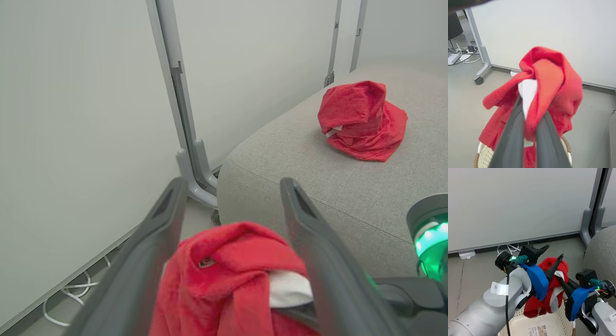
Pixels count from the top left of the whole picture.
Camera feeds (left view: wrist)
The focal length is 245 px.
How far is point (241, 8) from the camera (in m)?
0.800
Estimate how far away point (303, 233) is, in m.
0.073
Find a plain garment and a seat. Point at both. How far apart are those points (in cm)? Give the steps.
Plain garment: pixel (360, 119), depth ~ 42.3 cm
Seat: pixel (446, 160), depth ~ 44.4 cm
Difference across the image ~ 18.7 cm
Depth difference = 44.4 - 42.3 = 2.1 cm
Total distance = sqrt(difference across the image**2 + depth difference**2) = sqrt(18.7**2 + 2.1**2) = 18.8 cm
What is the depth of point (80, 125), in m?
0.553
